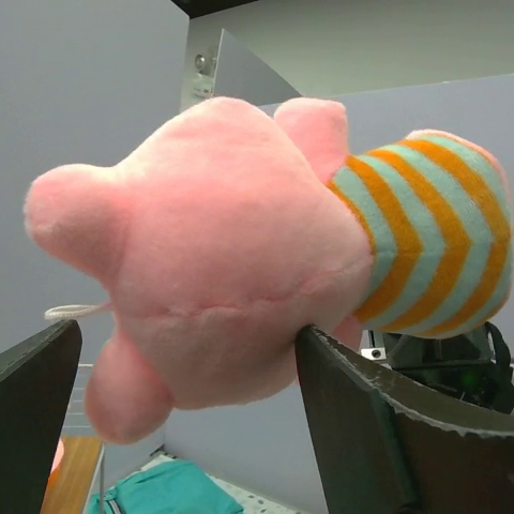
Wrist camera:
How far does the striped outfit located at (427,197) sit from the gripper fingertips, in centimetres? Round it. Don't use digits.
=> ten centimetres
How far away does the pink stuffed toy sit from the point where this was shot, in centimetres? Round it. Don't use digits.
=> thirteen centimetres
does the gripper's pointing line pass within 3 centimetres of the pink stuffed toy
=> no
